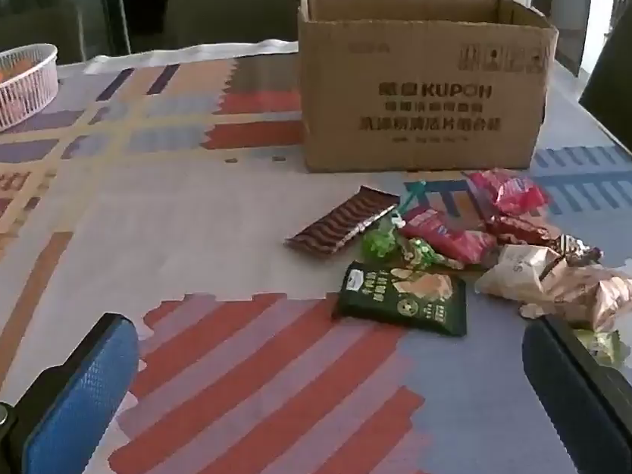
In the actual world, the brown chocolate bar at pixel <367, 205> is how far from the dark green cracker packet at pixel <430, 300>? [mm] Reply in plain English. Answer: Approximately 112 millimetres.
What is the maximum extent of the dark green cracker packet? [mm] Reply in plain English. Answer: About 86 millimetres.
What's the range from the camera to the cardboard box at pixel <409, 78>? [mm] Reply in plain English. Answer: The depth is 392 millimetres.
